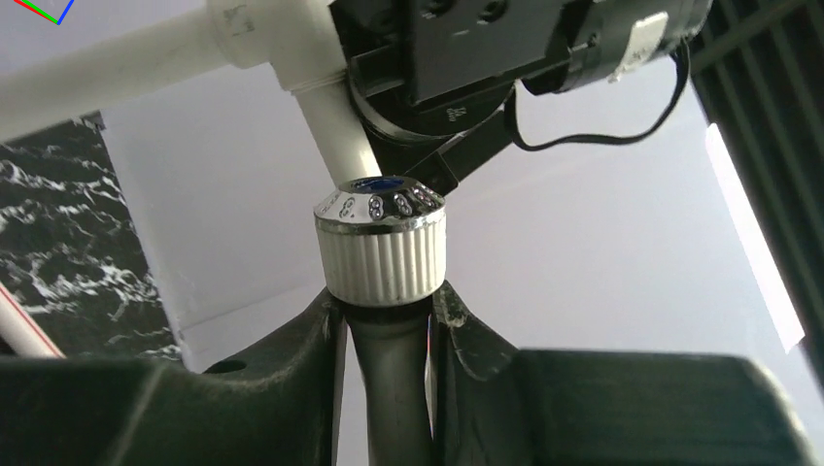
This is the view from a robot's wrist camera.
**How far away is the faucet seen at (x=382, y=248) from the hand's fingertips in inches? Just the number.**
2.1

